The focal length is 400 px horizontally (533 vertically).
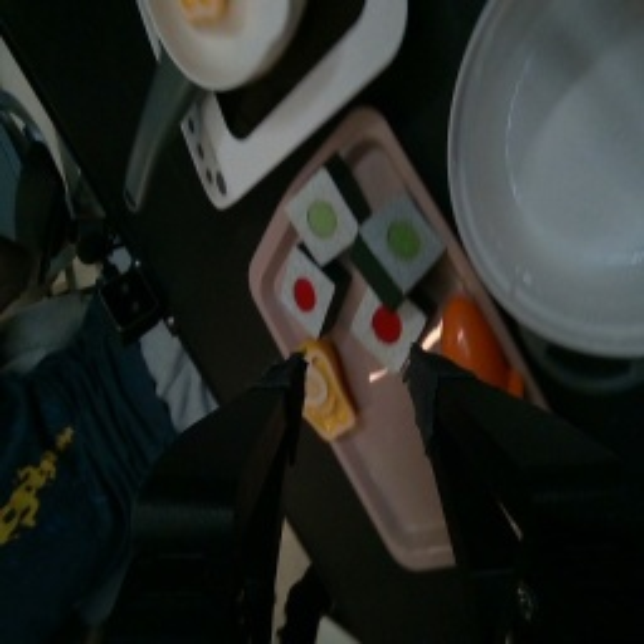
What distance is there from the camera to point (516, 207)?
0.608 ft

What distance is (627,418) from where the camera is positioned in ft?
0.66

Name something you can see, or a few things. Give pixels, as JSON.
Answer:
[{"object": "bowl", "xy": [567, 152]}, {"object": "fried egg", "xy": [205, 11]}]

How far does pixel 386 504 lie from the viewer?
0.992 feet

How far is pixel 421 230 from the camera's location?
21.2 cm
